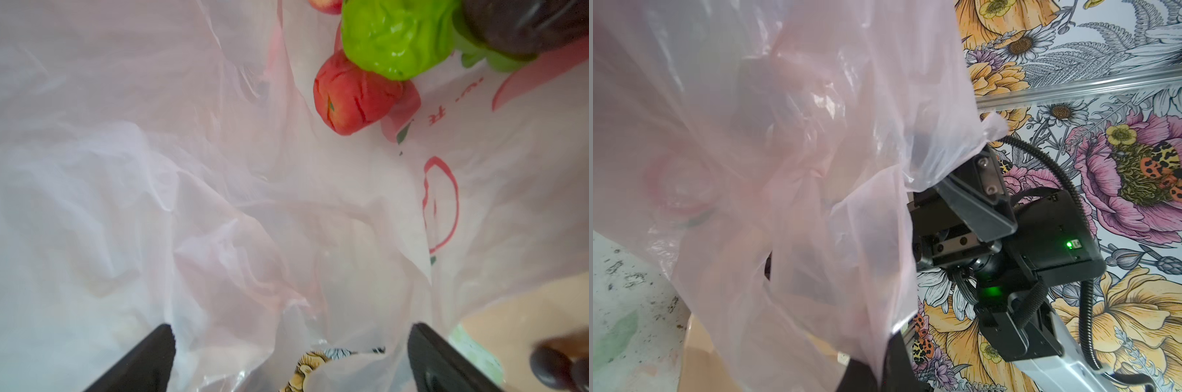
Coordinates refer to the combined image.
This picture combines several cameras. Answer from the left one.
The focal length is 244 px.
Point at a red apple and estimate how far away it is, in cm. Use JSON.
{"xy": [355, 97], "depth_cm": 19.8}
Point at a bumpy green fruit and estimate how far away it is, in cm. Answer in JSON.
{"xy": [398, 24], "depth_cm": 12.9}
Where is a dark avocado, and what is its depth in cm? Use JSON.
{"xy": [553, 8], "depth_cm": 8.3}
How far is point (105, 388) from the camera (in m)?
0.061
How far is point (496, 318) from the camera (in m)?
0.139
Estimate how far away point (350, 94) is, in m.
0.197
